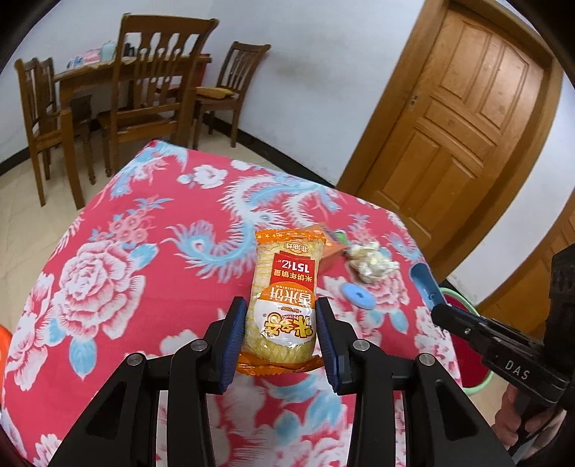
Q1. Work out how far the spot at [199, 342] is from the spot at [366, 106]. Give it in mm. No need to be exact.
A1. 1426

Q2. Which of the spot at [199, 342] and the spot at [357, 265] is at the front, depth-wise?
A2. spot at [199, 342]

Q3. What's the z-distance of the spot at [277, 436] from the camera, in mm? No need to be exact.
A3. 131

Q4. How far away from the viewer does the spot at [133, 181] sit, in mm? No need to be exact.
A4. 276

